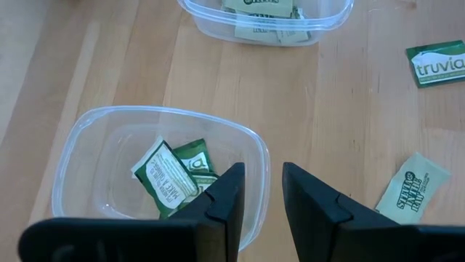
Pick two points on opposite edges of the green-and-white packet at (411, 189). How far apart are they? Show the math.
Actual size ~ 3.4 cm
Endpoints: (393, 178), (428, 201)
Size in pixels = sqrt((428 - 393)**2 + (201 - 178)**2) = 42 px
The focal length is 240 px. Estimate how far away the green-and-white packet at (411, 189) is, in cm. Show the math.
Distance = focal length * actual size / size in pixels = 240 * 3.4 / 42 = 19.4 cm
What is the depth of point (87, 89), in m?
0.224
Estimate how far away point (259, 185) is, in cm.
20.3
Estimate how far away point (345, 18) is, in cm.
23.4
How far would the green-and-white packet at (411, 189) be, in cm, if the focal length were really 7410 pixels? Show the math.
Distance = focal length * actual size / size in pixels = 7410 * 3.4 / 42 = 599.9 cm
